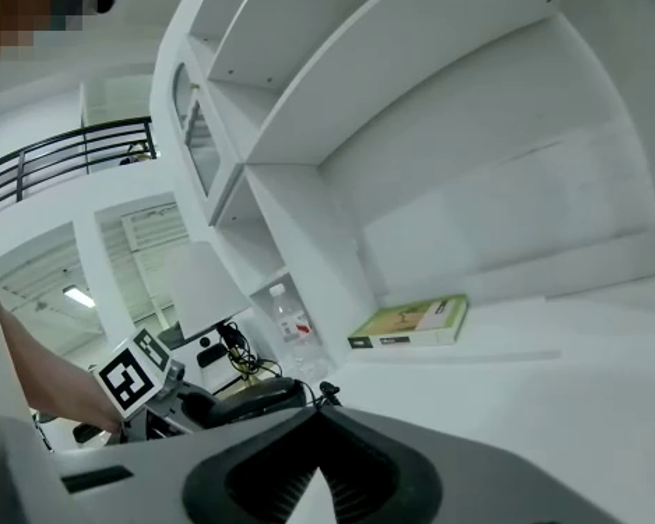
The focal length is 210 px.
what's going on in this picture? a wide-angle view from a gripper shows white shelves with a green and white box on one of them, a clear plastic bottle, some tangled cables, and someone's arm next to a device with black and white square markers.
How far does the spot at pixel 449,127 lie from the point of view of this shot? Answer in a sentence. It's roughly 37.5cm from the lens.
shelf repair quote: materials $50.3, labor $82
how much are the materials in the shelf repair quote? $50.3
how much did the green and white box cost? can't tell from the photo
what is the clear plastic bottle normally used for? it's normally used for holding water or another drink.
